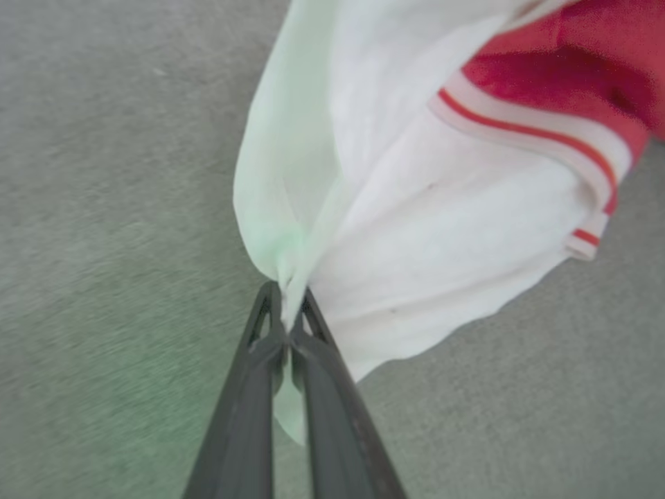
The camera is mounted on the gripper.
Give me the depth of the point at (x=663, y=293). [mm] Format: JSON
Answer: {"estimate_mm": 153}
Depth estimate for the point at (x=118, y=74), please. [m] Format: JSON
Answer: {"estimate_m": 0.106}
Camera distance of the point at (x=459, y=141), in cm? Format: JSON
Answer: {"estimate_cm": 11.6}
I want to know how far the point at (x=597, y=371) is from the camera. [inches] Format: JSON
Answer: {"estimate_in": 5.7}
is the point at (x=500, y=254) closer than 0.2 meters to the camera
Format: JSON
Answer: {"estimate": true}
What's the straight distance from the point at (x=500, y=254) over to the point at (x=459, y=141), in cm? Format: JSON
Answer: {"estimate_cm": 3.9}
